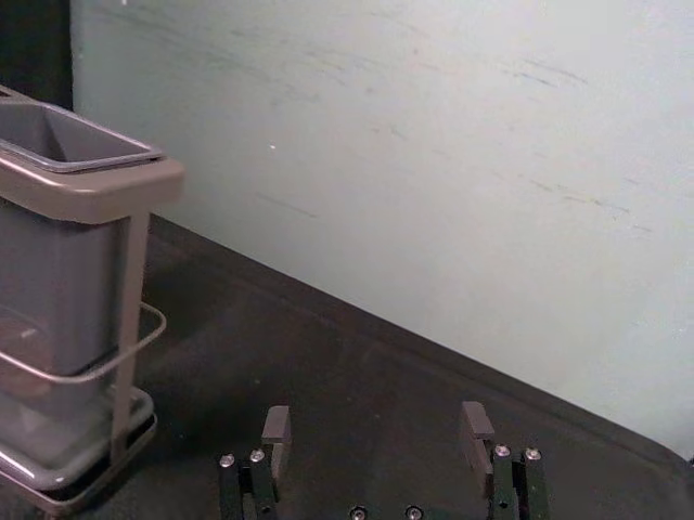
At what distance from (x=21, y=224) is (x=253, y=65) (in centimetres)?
62.7

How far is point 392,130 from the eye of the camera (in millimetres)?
661

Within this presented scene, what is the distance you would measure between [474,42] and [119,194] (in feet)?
1.920

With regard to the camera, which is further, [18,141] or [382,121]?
[382,121]

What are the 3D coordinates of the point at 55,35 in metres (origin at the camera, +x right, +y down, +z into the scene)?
(-0.499, -0.389, 0.727)

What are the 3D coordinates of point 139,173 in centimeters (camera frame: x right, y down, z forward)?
(-7.3, -3.1, 14.9)

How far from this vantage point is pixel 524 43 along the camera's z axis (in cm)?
57.0

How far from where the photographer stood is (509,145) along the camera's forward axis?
2.032ft

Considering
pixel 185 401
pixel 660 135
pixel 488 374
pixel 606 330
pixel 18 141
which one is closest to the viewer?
pixel 18 141

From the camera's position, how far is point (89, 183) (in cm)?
13.2

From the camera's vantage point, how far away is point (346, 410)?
1.013 feet

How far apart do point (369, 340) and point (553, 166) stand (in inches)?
16.20

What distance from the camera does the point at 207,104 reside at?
0.738 meters

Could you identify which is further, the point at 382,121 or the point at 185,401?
the point at 382,121

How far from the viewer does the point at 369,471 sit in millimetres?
268

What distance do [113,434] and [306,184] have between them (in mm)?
573

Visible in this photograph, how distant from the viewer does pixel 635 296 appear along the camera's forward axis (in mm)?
640

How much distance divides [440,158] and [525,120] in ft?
0.420

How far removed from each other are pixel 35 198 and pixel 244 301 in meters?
0.267

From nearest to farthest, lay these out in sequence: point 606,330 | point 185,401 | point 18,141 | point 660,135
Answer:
1. point 18,141
2. point 185,401
3. point 660,135
4. point 606,330

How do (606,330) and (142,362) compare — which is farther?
(606,330)

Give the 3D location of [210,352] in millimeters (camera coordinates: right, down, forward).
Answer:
(-101, 69, 319)

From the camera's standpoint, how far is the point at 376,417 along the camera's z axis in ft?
1.020
